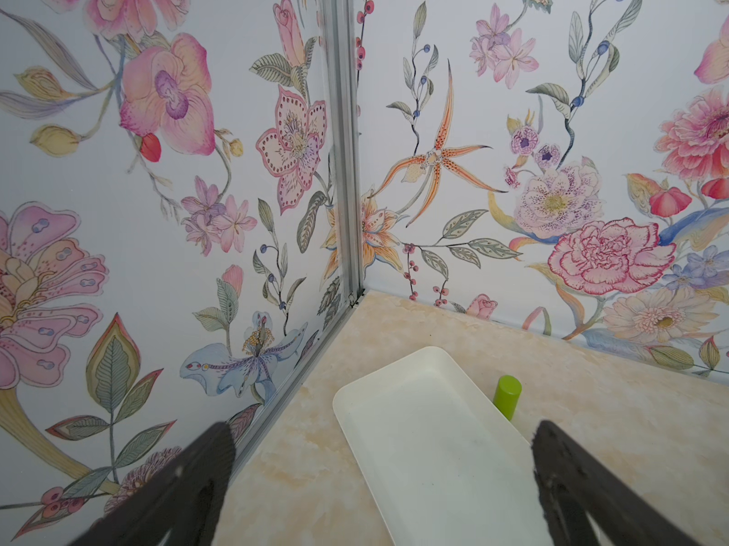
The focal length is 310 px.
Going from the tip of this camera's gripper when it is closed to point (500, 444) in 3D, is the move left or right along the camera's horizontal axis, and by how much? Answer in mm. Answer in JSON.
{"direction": "right", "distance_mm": 171}

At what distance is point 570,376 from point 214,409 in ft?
1.729

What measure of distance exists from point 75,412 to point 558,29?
0.632 m

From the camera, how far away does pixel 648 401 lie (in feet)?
1.412

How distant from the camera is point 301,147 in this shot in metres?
0.460

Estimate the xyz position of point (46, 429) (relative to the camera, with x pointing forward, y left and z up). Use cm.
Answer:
(25.9, 24.6, -11.4)

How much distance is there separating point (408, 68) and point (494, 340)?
0.448m

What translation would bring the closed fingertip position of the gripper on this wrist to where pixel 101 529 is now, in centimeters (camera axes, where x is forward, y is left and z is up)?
(-3.2, 5.7, 0.2)

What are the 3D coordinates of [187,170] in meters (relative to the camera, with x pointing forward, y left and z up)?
(0.314, 0.174, 0.095)

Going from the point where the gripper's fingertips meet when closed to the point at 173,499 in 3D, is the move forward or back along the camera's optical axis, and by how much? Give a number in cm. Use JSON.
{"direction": "back", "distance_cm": 2.2}

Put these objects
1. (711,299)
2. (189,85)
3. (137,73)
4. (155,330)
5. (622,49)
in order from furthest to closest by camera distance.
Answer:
(711,299), (622,49), (155,330), (189,85), (137,73)

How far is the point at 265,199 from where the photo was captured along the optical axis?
41.8 centimetres

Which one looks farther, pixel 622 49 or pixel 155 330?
pixel 622 49

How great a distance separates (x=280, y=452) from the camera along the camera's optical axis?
403mm

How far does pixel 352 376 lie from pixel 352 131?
1.268ft

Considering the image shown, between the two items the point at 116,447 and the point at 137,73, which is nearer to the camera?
the point at 137,73

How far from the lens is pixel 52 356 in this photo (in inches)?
9.89

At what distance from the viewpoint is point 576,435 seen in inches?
15.68

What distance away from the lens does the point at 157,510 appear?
2.74 inches

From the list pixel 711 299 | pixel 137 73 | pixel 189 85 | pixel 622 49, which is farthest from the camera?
pixel 711 299

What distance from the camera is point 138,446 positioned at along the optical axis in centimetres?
33.2

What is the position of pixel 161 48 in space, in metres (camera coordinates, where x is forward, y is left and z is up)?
(0.270, 0.172, 0.180)

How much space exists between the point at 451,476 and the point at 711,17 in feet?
1.859

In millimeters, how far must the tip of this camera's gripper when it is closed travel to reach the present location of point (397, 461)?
340

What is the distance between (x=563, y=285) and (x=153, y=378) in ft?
1.956

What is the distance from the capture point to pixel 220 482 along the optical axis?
93 millimetres

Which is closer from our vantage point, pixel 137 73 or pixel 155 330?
pixel 137 73
